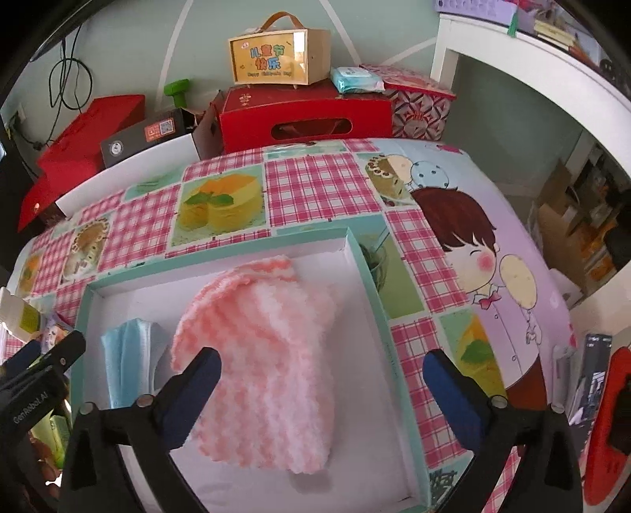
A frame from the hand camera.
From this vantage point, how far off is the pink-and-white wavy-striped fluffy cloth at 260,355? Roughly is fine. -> 0.15 metres.
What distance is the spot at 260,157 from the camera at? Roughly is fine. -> 0.31 metres.
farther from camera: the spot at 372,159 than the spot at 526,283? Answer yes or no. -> Yes.
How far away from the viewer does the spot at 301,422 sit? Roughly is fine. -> 0.14 metres.
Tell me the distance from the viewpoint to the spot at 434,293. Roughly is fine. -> 0.21 metres.
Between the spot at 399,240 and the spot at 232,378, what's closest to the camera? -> The spot at 232,378.
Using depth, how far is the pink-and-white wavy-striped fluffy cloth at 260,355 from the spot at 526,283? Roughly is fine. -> 0.27 metres.
